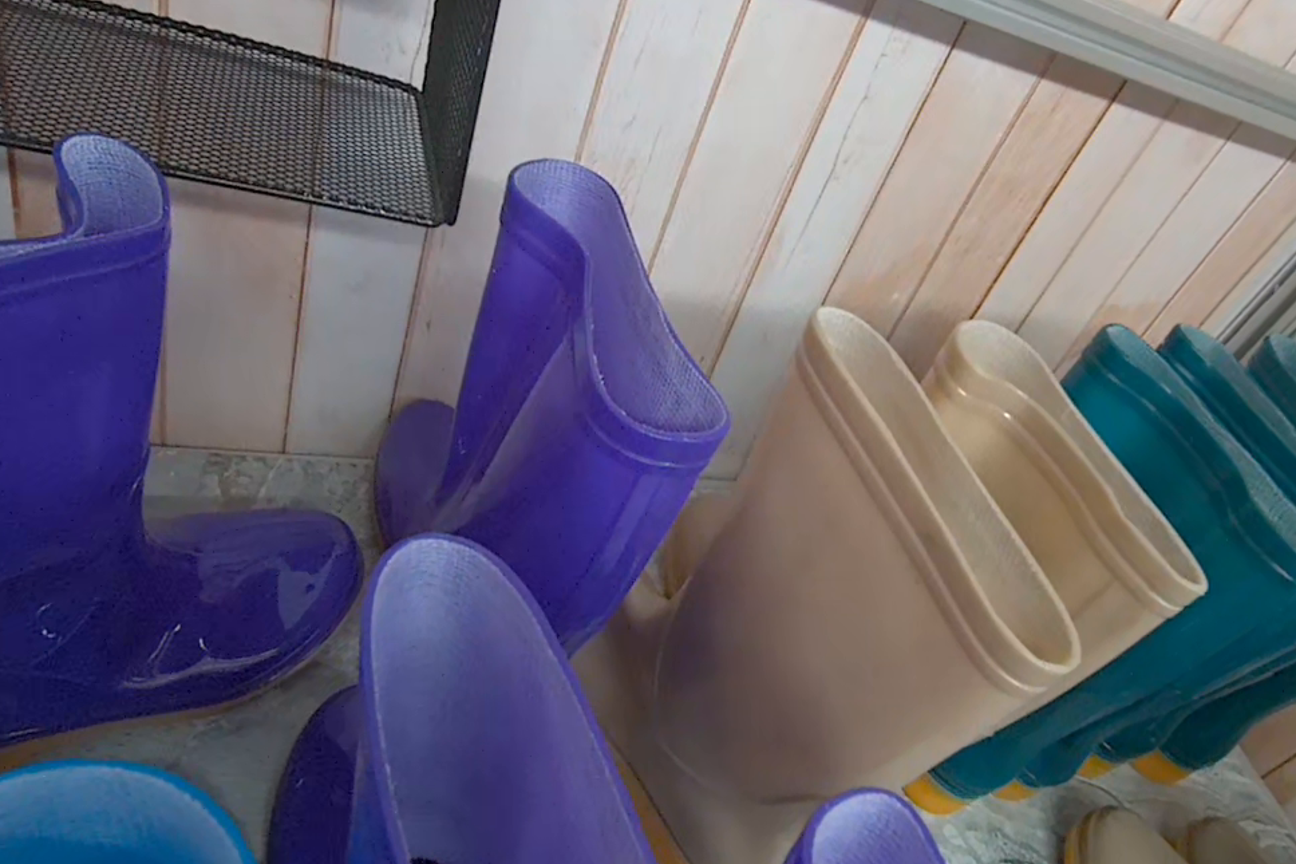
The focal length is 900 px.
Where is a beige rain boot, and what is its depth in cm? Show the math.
Location: (1097, 535)
Endpoints: (986, 322), (1139, 638)
Size in the image = √((1139 - 986)² + (638 - 322)²) = 351 px
Real size ≈ 14.3 cm
Depth = focal length · real size / size in the image = 900 · 14.3 / 351 = 36.7 cm
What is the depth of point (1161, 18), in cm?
54.6
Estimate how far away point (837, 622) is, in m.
0.35
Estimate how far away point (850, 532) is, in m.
0.34
